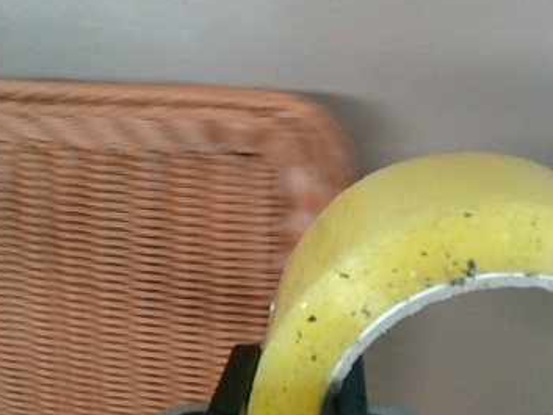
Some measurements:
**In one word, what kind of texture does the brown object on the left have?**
Woven

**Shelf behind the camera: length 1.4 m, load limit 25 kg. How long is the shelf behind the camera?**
1.4 m

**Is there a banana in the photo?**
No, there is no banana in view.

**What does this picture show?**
A yellow ring-shaped object with dark specks, like a roll of tape, is in front of a brown wicker basket on a plain grey surface.

**What's the range from the camera to the basket at [63, 262], in cm?**
35.5 centimeters from the camera.

